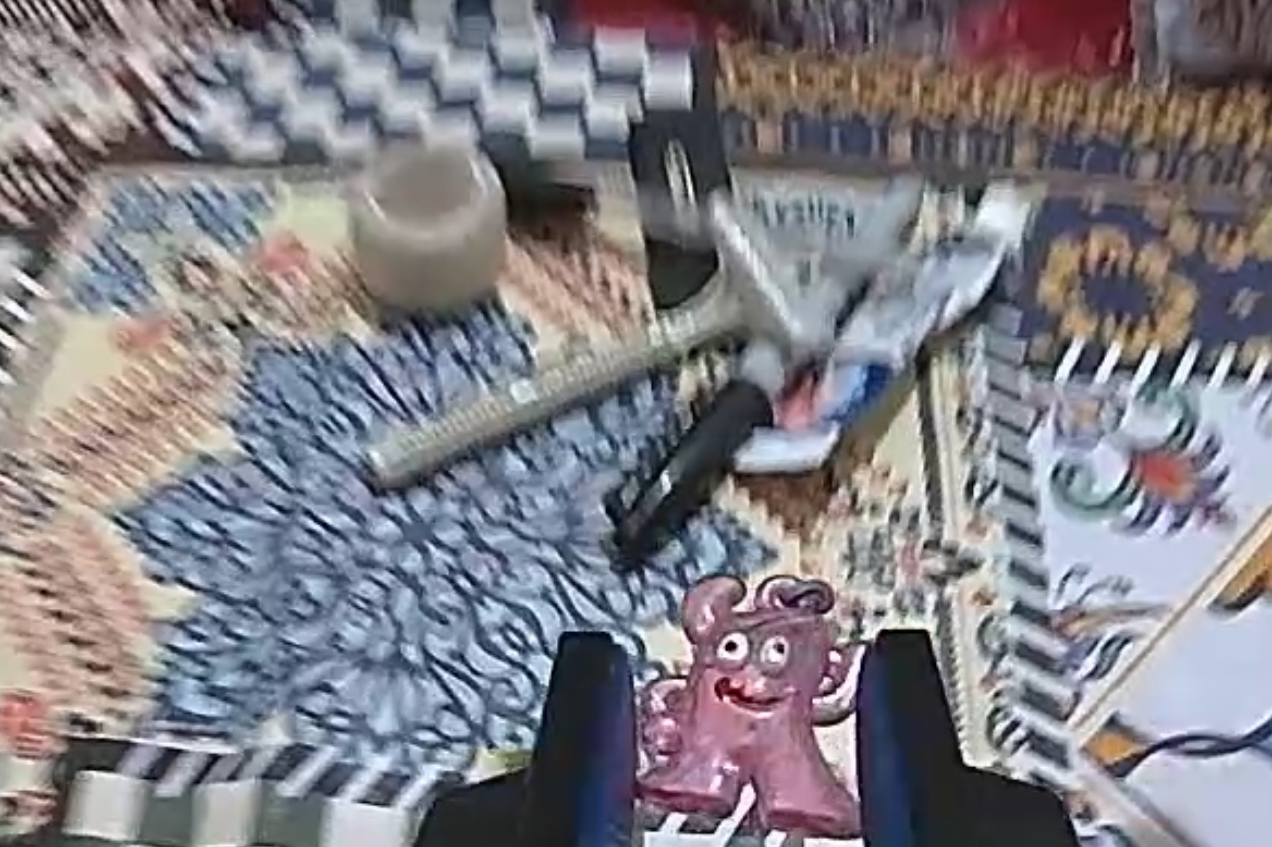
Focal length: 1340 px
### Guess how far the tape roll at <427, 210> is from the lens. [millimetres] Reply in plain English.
The depth is 318 millimeters.

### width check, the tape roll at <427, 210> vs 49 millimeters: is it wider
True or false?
False.

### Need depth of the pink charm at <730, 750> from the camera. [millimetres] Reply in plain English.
Roughly 248 millimeters from the viewpoint.

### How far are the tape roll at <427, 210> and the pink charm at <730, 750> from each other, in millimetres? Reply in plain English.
About 150 millimeters.

